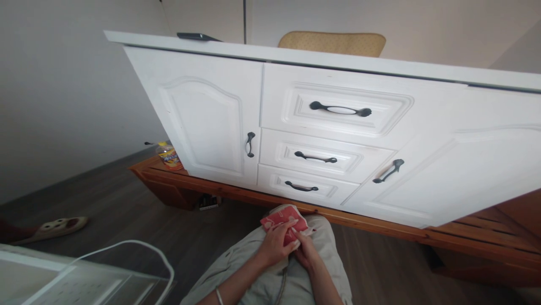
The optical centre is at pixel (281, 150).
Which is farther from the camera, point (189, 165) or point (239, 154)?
point (189, 165)

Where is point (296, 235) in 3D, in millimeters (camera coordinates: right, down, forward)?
(49, 381, 443)

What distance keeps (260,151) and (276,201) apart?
0.381 metres

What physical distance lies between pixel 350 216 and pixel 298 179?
387 millimetres

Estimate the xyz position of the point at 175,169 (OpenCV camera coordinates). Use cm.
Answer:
(-64.6, 15.0, 79.9)

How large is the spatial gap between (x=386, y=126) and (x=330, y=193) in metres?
0.408

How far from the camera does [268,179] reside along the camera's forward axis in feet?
1.949

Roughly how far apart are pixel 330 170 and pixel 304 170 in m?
0.095

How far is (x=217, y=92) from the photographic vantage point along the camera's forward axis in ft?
1.208

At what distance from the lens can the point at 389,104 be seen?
0.934 ft

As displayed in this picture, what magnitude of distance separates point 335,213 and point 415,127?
579 mm

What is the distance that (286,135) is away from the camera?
40.7 centimetres

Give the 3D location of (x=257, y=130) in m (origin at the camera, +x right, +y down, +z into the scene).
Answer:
(-0.080, -0.084, 0.427)

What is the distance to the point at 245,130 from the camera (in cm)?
43.8

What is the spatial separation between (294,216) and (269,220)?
0.330ft

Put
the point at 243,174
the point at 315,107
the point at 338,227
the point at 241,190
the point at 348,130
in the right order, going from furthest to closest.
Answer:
the point at 338,227 > the point at 241,190 > the point at 243,174 > the point at 348,130 > the point at 315,107

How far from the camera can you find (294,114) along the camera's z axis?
1.136ft

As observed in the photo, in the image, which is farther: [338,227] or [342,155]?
[338,227]

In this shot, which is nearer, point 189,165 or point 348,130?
point 348,130

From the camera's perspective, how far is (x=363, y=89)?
272 millimetres

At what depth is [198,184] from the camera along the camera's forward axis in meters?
0.721

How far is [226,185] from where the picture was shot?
710 mm

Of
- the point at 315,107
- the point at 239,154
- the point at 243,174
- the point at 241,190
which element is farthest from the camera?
the point at 241,190
